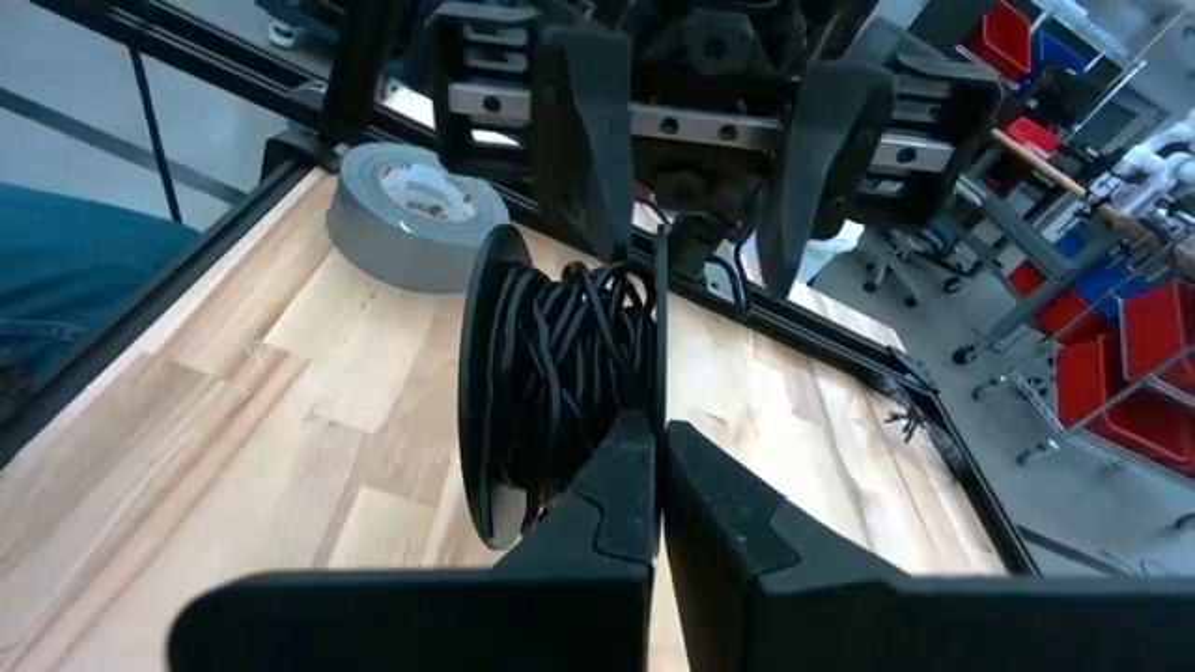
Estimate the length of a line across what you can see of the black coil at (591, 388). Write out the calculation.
Physical size ≈ 3.2 cm
Edge pixels: (492, 388), (654, 388)
Apparent size = 654 - 492 = 162 px
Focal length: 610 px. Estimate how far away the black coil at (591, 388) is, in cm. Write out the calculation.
Depth = focal length * physical size / apparent size = 610 * 3.2 / 162 = 12.0 cm
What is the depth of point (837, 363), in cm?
70.6
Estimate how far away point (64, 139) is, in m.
1.409
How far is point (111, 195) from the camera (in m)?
1.358
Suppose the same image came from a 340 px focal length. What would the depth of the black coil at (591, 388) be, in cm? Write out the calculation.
Depth = focal length * physical size / apparent size = 340 * 3.2 / 162 = 6.7 cm
